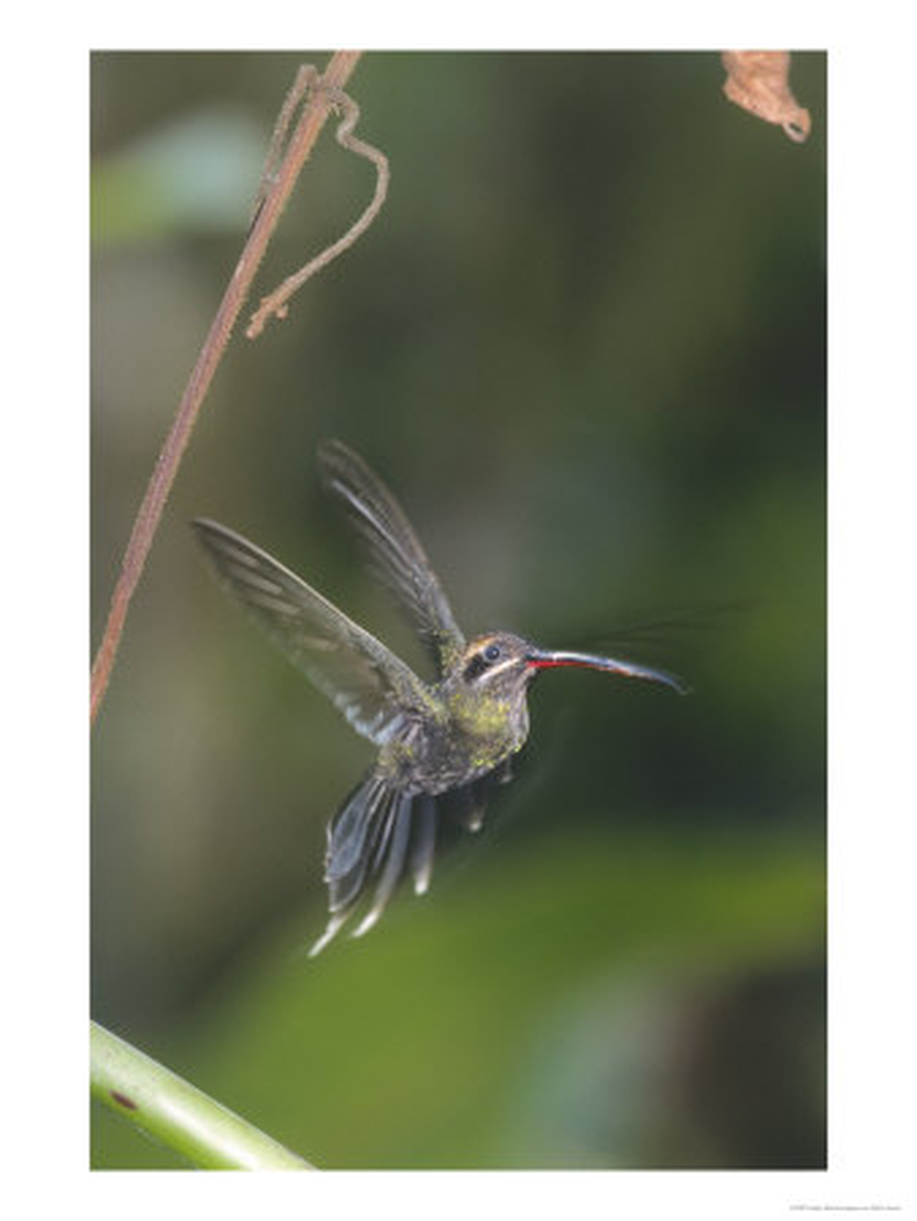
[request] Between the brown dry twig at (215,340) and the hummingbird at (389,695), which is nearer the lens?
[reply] The brown dry twig.
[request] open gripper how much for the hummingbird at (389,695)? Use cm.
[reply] 9.6 cm.
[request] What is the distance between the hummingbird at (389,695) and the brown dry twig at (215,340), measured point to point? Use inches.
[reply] 4.3 in.
